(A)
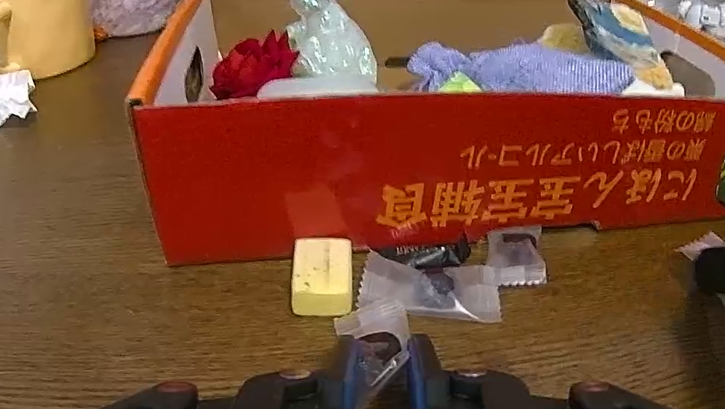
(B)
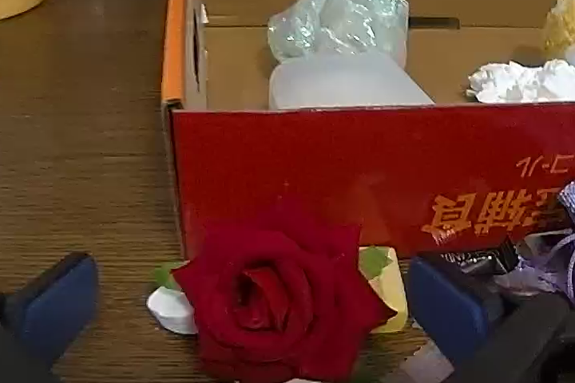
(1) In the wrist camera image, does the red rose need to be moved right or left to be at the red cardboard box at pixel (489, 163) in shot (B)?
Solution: right
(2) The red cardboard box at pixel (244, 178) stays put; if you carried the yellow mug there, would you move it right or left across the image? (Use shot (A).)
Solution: right
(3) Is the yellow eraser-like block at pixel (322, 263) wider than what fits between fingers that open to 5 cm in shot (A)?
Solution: No
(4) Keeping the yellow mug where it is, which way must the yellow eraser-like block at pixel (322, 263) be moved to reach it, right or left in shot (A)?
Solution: left
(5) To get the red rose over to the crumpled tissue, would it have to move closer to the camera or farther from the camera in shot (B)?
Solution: farther
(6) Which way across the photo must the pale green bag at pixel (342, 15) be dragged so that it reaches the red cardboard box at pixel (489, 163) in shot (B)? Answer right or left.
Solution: right
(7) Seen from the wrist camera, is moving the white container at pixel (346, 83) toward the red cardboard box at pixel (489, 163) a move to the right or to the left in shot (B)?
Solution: right
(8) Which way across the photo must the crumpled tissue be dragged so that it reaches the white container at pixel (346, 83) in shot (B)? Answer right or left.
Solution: left
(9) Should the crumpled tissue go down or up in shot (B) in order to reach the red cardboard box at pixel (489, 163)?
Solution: down
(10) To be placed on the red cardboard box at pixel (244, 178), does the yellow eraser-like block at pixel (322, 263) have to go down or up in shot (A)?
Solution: up
